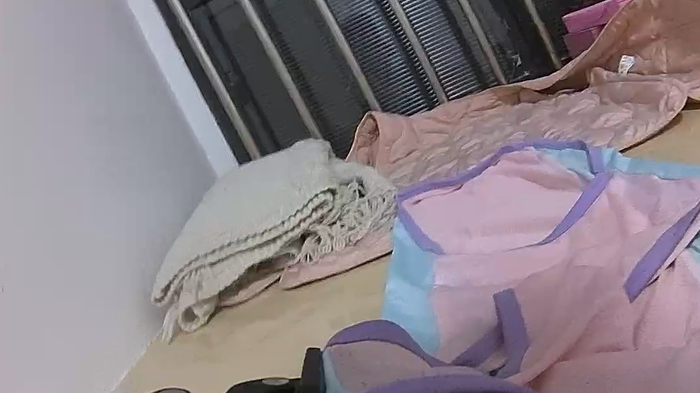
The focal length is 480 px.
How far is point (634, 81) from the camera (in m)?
0.49
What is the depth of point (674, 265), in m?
0.21
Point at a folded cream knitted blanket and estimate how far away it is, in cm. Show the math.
Position in the image: (260, 218)
Edge pixels: (154, 281), (368, 168)
Size in the image = sqrt((368 - 154)^2 + (281 - 168)^2) = 242 px
Actual size ≈ 32.0 cm
Depth = focal length * actual size / size in the image = 480 * 32.0 / 242 = 63.5 cm
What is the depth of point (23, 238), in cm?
46.9
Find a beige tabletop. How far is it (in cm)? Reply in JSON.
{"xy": [228, 339], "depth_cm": 48.7}
